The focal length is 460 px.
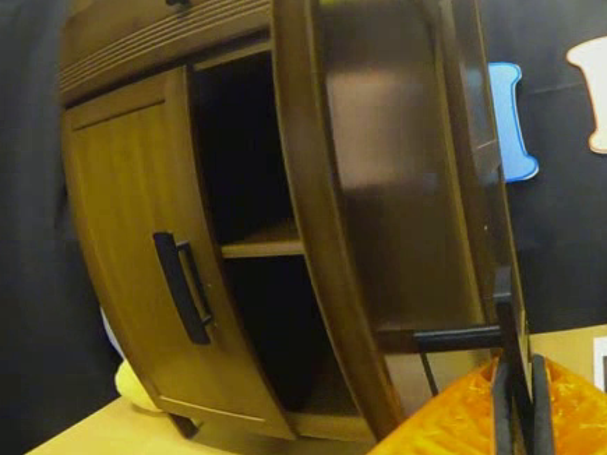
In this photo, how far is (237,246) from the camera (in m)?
0.48

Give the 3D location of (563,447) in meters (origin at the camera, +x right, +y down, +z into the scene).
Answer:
(0.049, 0.058, 0.077)

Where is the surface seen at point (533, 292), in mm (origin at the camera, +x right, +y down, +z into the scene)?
(547, 194, 985)

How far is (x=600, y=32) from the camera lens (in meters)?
0.79

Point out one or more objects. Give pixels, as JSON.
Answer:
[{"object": "dark handle bar", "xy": [456, 339]}]

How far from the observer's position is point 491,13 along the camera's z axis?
0.90 meters

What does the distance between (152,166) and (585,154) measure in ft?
2.96

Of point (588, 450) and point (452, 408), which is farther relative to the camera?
point (452, 408)

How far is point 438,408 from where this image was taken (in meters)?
0.11

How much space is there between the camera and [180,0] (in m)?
0.43

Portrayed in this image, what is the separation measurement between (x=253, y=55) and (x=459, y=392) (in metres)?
0.40

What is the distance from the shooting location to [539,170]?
91.7 cm

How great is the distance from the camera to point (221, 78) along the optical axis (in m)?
0.50

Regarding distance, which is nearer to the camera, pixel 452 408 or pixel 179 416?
pixel 452 408

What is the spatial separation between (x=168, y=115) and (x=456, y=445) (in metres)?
0.47

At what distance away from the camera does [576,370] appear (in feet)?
2.08

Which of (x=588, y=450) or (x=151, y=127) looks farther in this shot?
(x=151, y=127)

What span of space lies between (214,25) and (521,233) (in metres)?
0.86
